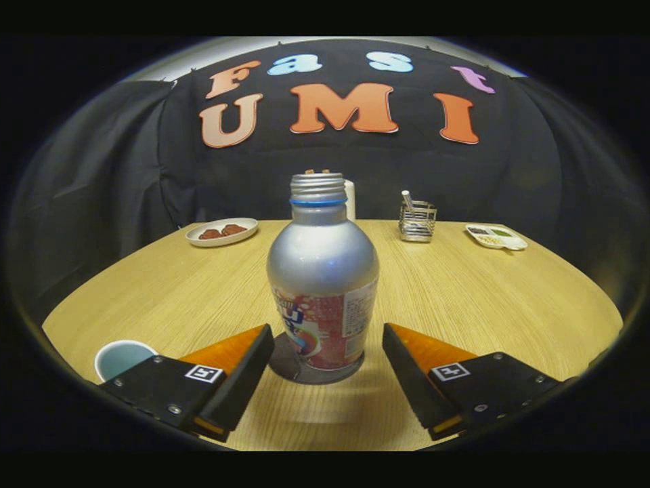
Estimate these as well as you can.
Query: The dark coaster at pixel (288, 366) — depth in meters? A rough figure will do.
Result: It's 0.18m away.
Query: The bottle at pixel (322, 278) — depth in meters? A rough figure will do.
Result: It's 0.11m away.
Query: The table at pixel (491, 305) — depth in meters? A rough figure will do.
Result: It's 0.24m away.
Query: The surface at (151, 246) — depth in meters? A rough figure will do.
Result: It's 0.55m away.
